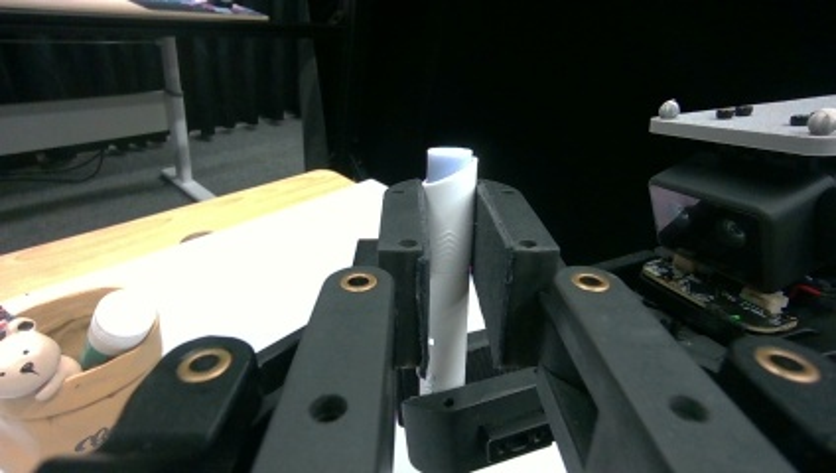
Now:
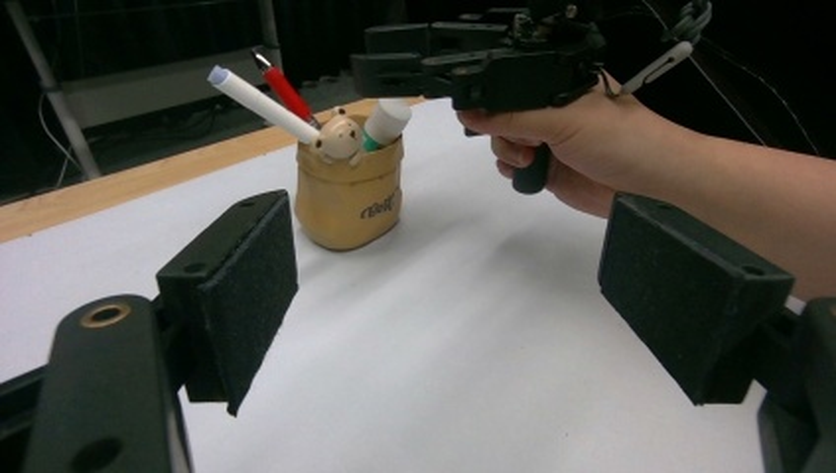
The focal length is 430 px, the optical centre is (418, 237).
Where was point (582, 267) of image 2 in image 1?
out of view
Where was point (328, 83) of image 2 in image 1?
[245, 132]
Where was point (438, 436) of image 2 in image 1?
out of view
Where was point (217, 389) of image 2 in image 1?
on the gripper
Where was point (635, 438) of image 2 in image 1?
out of view
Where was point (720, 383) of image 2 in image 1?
on the gripper
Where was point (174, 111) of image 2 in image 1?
[55, 152]
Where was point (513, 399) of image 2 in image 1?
out of view
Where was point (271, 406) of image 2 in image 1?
out of view
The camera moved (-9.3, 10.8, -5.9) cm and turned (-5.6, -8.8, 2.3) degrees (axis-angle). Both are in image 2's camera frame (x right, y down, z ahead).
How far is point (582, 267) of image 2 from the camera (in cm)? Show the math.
Match in image 1: out of view, so can't triangulate
Estimated depth ≈ 32.3 cm
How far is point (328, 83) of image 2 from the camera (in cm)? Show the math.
Match in image 1: (245, 132)
Lens distortion: small
Corrected for the turn = (245, 132) rotated by (5.6, 8.8, -2.3) degrees = (309, 98)
Disparity in x = 309 - 328 = -19 px
Pixels from centre = 309 - 418 = -109 px
Depth = (focal length × move right - pixels from centre × move ahead) / disparity = (430 × (-9.3) - (-109) × (-5.9)) / (-19) = (-3999 - 643.1) / (-19) = -4642.1 / (-19) = 244.3 cm
